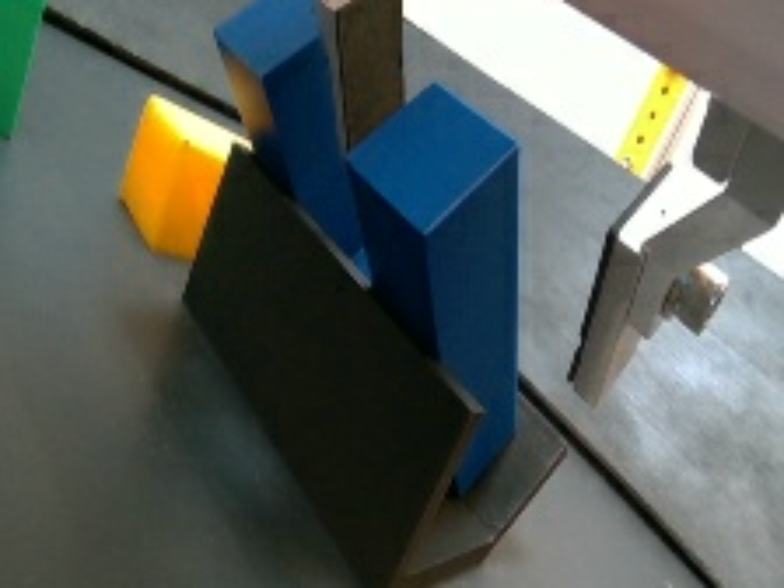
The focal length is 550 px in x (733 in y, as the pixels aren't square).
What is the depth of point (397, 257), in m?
0.133
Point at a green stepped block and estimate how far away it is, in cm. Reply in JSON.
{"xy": [29, 1], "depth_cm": 20.1}
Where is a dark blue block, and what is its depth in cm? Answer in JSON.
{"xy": [435, 187], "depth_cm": 12.3}
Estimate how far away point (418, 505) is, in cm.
13.8
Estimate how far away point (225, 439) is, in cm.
15.9
